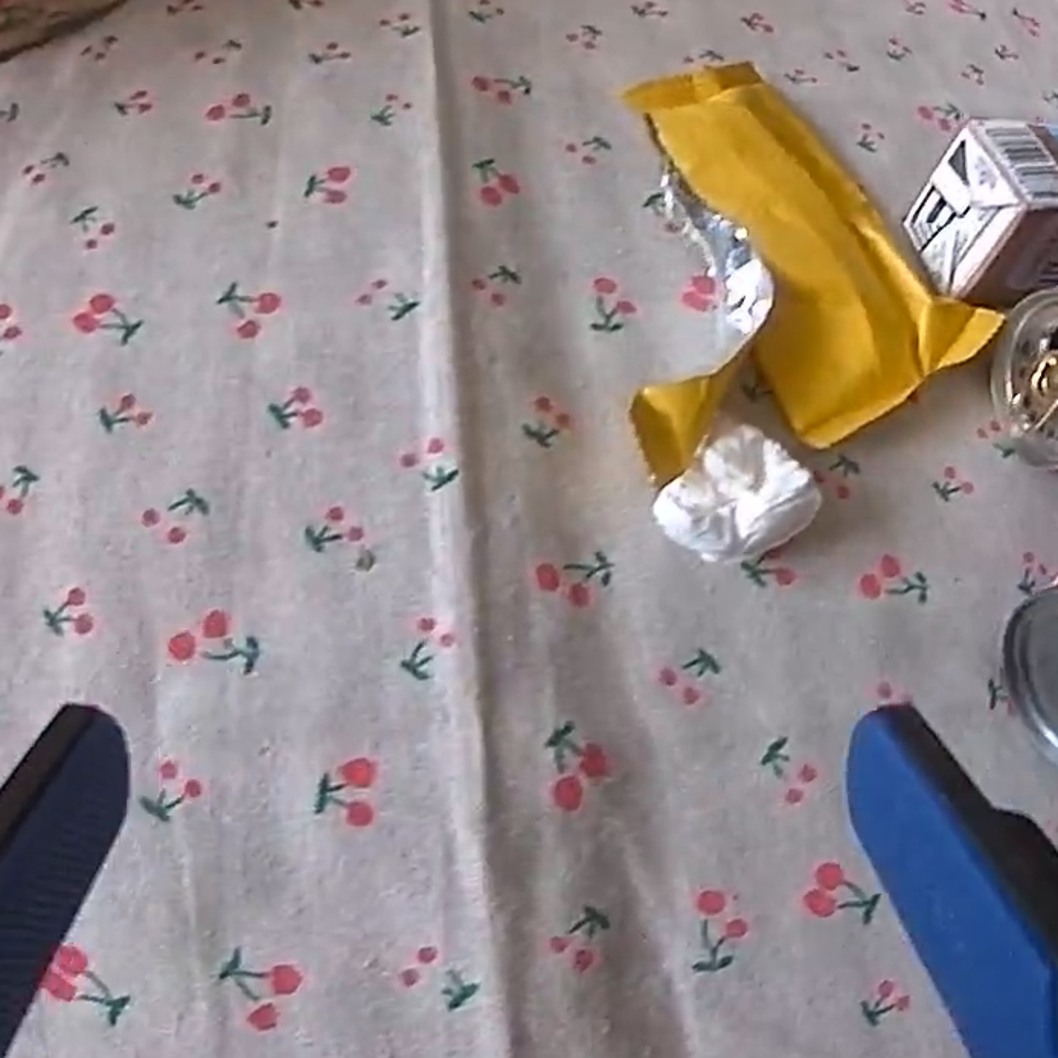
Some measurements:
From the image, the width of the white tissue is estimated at 2.6 centimeters.
